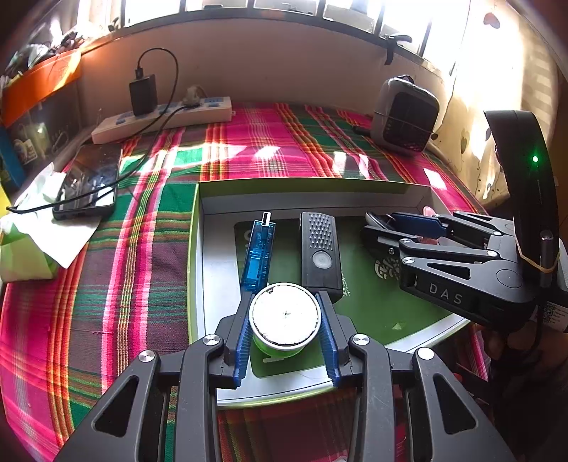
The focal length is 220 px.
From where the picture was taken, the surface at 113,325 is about 110 millimetres away.
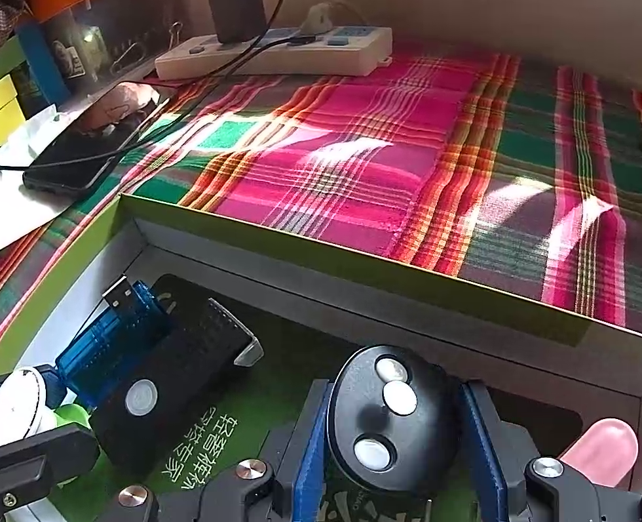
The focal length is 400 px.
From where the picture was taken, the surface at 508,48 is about 337 millimetres away.
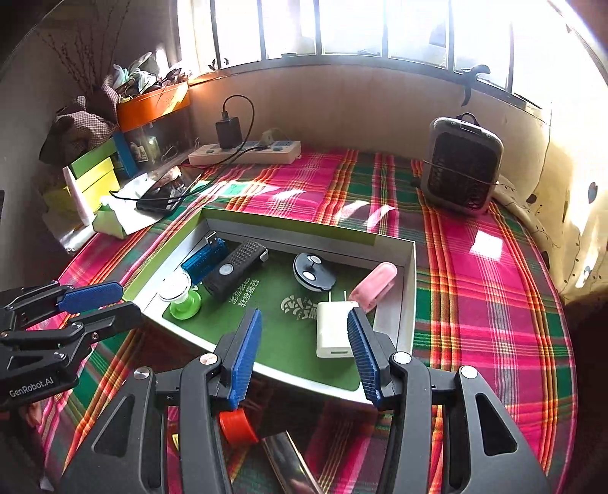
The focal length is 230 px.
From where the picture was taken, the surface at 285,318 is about 192 millimetres away.
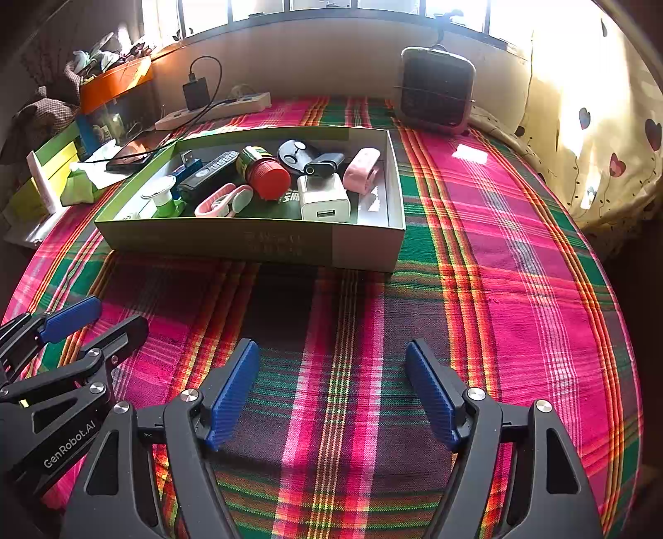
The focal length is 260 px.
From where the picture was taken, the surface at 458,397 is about 69 millimetres away.
